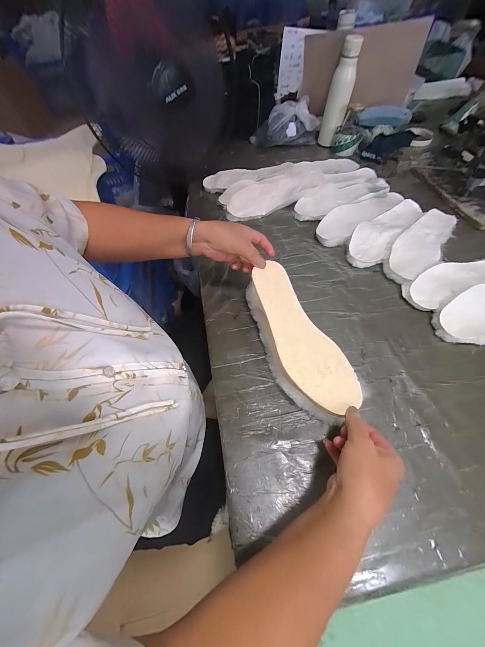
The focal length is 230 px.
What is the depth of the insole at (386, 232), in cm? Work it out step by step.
Opposite edges: (409, 199), (352, 265)
Real size ~ 20.9 cm
Apparent size = sqrt((409 - 352)**2 + (265 - 199)**2) = 87 px
Distance from the camera = focal length * real size / apparent size = 230 * 20.9 / 87 = 55.3 cm
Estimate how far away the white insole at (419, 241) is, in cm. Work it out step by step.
Opposite edges: (387, 277), (455, 217)
Real size ~ 20.4 cm
Apparent size = sqrt((455 - 387)**2 + (277 - 217)**2) = 91 px
Distance from the camera = focal length * real size / apparent size = 230 * 20.4 / 91 = 51.6 cm
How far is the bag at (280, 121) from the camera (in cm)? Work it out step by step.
Opposite edges: (249, 138), (315, 138)
Real size ~ 23.5 cm
Apparent size = 315 - 249 = 66 px
Distance from the camera = focal length * real size / apparent size = 230 * 23.5 / 66 = 81.9 cm
